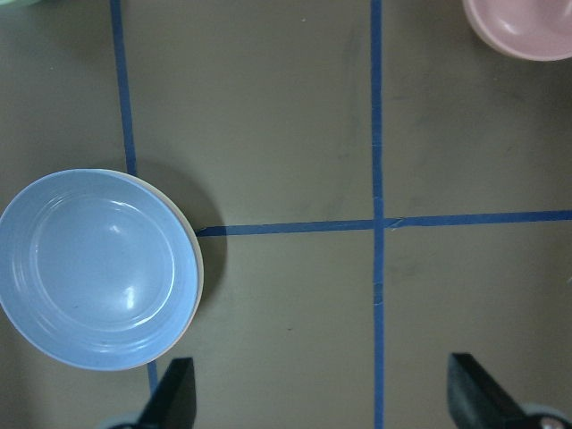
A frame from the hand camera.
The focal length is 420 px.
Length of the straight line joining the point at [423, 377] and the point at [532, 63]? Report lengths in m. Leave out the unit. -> 0.329
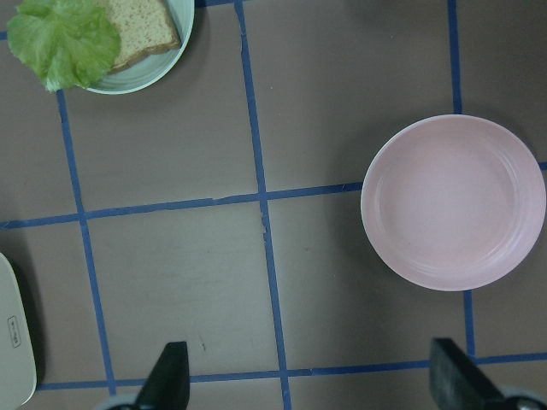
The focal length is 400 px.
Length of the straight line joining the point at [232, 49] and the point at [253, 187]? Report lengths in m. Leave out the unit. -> 0.169
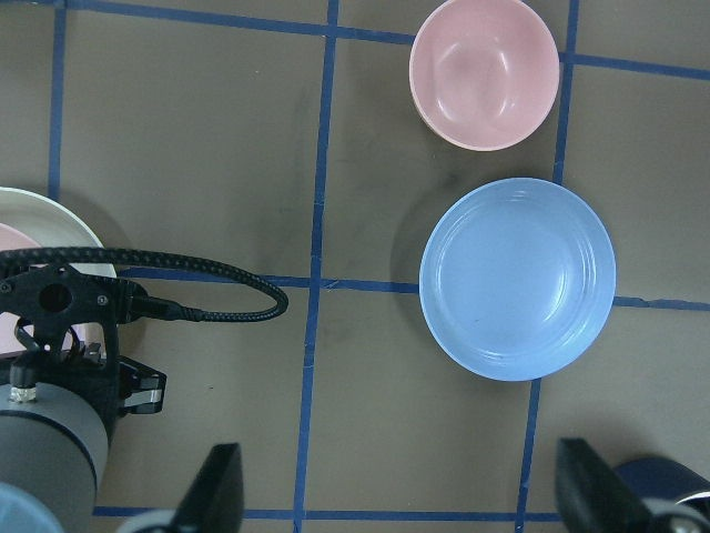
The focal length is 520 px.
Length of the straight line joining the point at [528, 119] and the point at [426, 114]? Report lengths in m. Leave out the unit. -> 0.095
